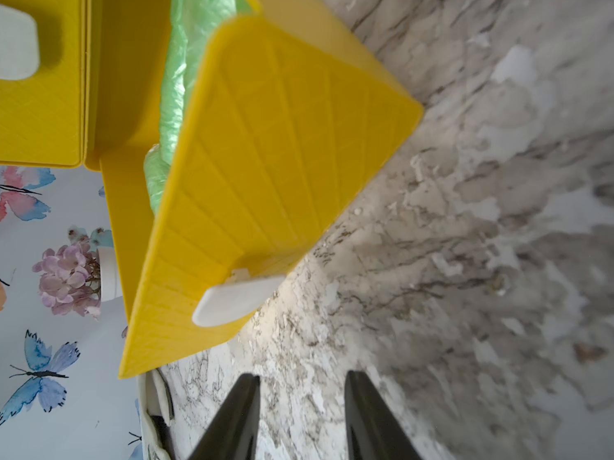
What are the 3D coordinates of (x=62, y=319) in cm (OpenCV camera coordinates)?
(-47.8, 16.3, 51.2)

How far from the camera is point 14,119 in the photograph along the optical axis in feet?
0.531

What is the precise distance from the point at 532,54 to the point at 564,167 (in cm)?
2.7

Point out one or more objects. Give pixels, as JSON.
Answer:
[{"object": "white tab handle", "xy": [235, 300]}, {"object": "bottom drawer", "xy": [269, 160]}]

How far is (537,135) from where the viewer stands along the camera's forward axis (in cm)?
7.0

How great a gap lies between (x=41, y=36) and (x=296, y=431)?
22.8cm

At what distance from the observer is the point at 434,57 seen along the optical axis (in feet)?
0.286

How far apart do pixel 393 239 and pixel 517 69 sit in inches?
2.12

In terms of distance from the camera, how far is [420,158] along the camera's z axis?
0.091 meters

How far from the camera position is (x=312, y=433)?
134 millimetres

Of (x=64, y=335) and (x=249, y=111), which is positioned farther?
(x=64, y=335)

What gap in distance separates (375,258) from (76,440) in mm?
686

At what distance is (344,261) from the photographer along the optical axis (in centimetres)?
11.6

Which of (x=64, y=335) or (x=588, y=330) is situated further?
(x=64, y=335)

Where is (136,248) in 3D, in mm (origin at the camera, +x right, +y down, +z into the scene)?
(-113, 11, 177)

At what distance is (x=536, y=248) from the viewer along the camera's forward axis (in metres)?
0.071

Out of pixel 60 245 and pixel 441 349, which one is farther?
pixel 60 245

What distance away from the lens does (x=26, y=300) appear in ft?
1.602
